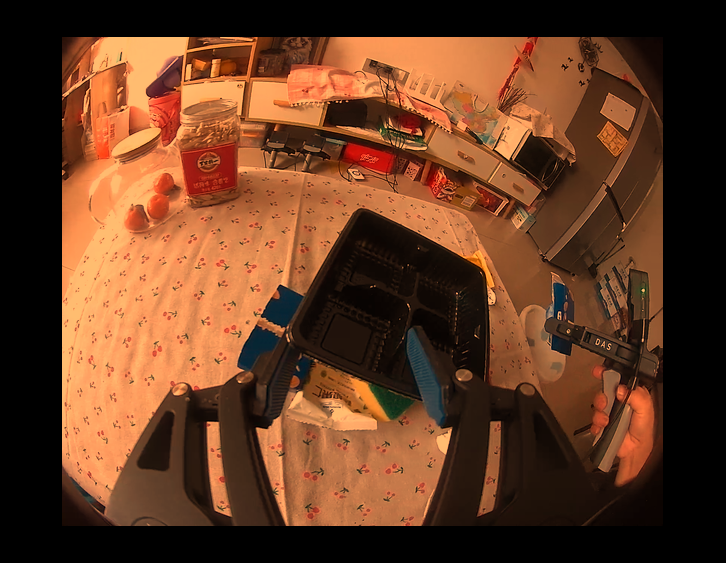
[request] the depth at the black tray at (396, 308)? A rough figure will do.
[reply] 0.13 m
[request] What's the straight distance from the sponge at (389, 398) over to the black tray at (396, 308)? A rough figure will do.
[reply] 0.10 m
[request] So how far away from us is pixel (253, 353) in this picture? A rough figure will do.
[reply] 0.17 m
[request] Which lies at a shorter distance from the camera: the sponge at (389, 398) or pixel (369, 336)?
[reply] pixel (369, 336)
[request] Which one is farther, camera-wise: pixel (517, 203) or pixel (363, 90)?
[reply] pixel (517, 203)
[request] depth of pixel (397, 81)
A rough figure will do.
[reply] 0.90 m
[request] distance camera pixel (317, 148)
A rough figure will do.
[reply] 0.96 m
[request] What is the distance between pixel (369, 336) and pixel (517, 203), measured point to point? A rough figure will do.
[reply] 1.91 m
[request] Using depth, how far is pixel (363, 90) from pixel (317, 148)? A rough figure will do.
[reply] 0.36 m
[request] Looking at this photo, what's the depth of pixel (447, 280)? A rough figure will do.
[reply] 0.17 m
